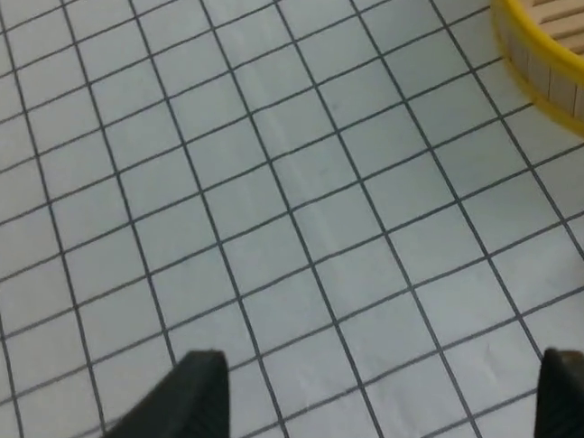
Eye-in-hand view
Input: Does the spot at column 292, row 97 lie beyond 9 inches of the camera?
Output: yes
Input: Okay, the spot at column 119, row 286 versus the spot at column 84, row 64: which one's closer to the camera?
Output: the spot at column 119, row 286
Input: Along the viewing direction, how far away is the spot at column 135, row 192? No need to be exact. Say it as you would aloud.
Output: twenty-two inches
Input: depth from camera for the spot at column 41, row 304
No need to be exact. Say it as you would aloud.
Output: twenty-one inches
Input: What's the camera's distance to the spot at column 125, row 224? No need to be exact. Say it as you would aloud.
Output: twenty-two inches
